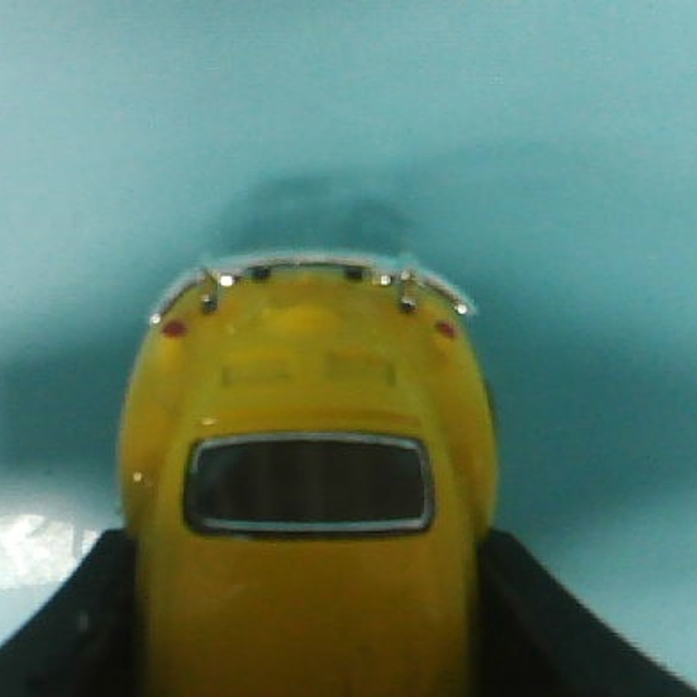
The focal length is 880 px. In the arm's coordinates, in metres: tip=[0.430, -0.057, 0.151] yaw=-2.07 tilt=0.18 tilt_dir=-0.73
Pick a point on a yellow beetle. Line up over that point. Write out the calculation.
Yellow beetle: pixel (305, 590)
Going straight down, the gripper lands at: (303, 642)
Offset right in the picture: about -0.002 m
Offset up in the picture: about 0.017 m
Picture right, in the arm's axes = (cos(yaw), sin(yaw)) = (cos(-2.07), sin(-2.07)) = (-0.479, -0.878)
Picture up, in the arm's axes = (-sin(yaw), cos(yaw)) = (0.878, -0.479)
Move = offset right * picture right + offset up * picture up = -0.002 * (-0.479, -0.878) + 0.017 * (0.878, -0.479) = (0.016, -0.006) m
New position = tip + move = (0.430, -0.057) + (0.016, -0.006) = (0.446, -0.063) m
Length of the move = sqrt(0.016^2 + (-0.006)^2) = 0.017 m
Already lined up (within 0.02 m)? 0.017 < 0.02, so yes
